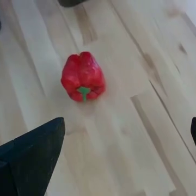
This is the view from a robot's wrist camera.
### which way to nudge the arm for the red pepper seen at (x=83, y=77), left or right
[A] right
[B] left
B

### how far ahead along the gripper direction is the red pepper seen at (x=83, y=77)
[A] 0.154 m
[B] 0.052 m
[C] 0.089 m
A

